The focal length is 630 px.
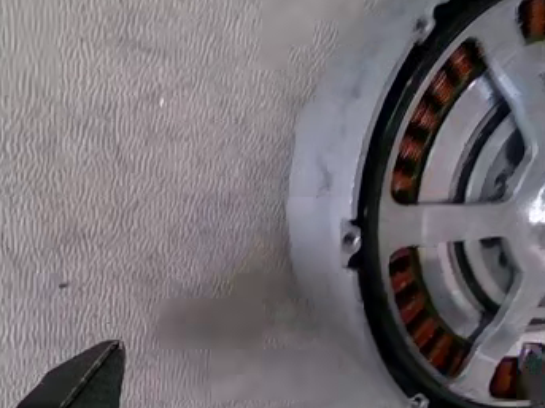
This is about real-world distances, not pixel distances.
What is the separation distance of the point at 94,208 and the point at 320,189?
0.041 metres

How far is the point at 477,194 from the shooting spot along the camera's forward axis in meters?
0.122

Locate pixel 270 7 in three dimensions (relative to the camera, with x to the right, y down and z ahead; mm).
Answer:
(0, -37, 121)

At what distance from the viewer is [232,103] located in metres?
0.120

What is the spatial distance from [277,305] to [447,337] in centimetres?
3.5

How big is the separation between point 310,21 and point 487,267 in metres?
0.060

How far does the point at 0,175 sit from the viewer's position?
0.104 metres

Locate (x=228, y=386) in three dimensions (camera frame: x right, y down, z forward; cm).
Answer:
(-0.9, 3.9, 12.8)

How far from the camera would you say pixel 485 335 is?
0.413 ft

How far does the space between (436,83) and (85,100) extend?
2.44 inches

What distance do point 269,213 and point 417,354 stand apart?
40 millimetres

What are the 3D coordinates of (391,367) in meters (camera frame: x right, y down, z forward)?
(0.024, 0.033, 0.123)

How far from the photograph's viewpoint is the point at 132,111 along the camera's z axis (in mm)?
112

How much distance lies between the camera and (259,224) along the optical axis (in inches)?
4.94

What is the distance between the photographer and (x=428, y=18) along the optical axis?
113 millimetres

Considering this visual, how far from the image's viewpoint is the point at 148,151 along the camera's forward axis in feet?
0.376

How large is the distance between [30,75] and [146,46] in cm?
2.0

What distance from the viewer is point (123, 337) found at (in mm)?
117
